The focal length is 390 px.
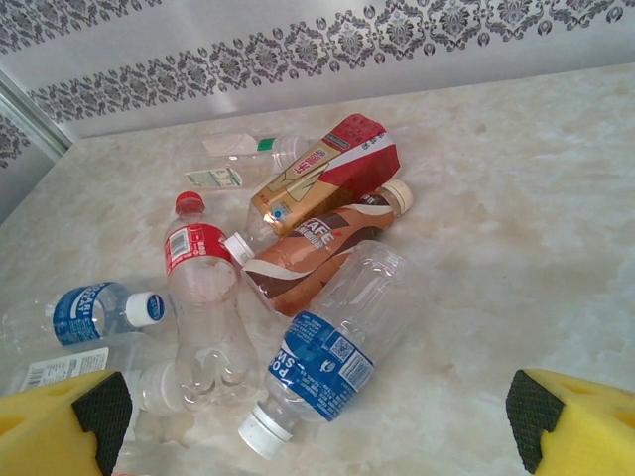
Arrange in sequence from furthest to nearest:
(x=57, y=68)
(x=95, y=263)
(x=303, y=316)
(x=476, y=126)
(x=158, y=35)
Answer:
(x=57, y=68) > (x=158, y=35) > (x=95, y=263) > (x=476, y=126) > (x=303, y=316)

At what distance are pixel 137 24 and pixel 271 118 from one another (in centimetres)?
22.0

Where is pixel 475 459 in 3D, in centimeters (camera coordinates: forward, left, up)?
(23.5, -9.6, -13.2)

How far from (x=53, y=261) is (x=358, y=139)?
44.8 cm

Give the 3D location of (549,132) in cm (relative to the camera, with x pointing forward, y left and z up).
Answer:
(37.2, -22.3, 10.6)

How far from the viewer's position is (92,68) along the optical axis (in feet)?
2.01

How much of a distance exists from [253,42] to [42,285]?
1.372ft

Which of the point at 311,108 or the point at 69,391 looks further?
the point at 311,108

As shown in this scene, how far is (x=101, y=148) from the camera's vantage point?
2.285 feet

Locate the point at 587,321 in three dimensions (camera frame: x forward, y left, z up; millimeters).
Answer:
(260, -182, -54)

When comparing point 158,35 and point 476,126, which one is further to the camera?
point 158,35

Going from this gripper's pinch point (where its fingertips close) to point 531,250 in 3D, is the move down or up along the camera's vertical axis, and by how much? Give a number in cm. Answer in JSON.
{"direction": "up", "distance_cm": 2.9}

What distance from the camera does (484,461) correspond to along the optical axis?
9.15 inches

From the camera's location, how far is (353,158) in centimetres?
35.1

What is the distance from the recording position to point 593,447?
0.218 feet

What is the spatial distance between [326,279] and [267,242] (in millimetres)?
76

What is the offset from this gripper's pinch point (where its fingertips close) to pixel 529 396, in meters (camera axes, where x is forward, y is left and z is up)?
(-0.008, -0.046, 0.001)

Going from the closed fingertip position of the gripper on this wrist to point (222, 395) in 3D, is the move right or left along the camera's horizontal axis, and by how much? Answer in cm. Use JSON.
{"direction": "left", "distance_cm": 7.0}

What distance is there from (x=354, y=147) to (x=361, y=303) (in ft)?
0.51

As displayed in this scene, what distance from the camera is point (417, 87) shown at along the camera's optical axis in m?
0.49

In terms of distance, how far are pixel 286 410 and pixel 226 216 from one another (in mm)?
263

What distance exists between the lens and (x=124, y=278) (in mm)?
451

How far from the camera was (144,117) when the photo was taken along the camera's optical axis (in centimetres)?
66.9

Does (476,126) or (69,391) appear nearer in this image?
(69,391)

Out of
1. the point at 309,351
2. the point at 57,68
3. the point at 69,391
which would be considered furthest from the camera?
the point at 57,68

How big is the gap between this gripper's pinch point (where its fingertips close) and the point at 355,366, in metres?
0.16

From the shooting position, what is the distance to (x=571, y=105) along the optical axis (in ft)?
1.26
